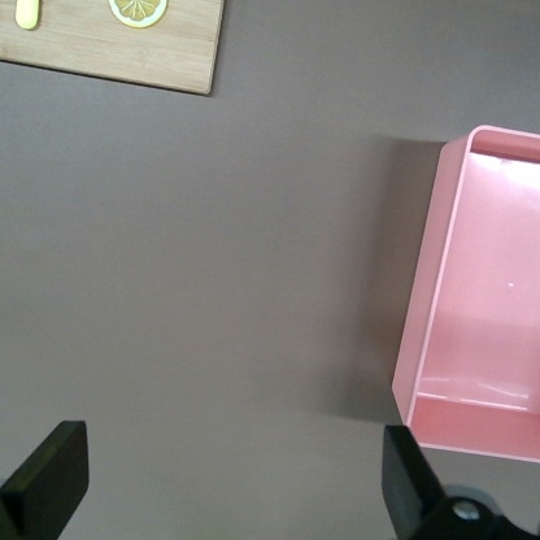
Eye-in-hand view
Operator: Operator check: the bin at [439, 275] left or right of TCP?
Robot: Right
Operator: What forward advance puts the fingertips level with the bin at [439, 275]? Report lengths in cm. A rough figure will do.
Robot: 32 centimetres
